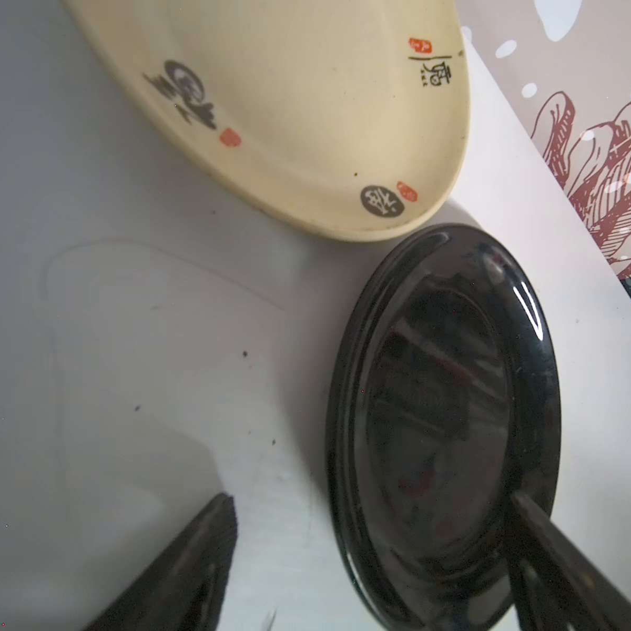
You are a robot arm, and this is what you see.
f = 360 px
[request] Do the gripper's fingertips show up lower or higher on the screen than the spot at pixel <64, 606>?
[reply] higher
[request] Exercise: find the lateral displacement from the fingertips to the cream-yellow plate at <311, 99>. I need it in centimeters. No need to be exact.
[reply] 2cm to the left
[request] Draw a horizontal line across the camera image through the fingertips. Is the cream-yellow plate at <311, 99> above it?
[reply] yes
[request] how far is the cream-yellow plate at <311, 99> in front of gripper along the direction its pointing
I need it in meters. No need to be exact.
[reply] 0.09m
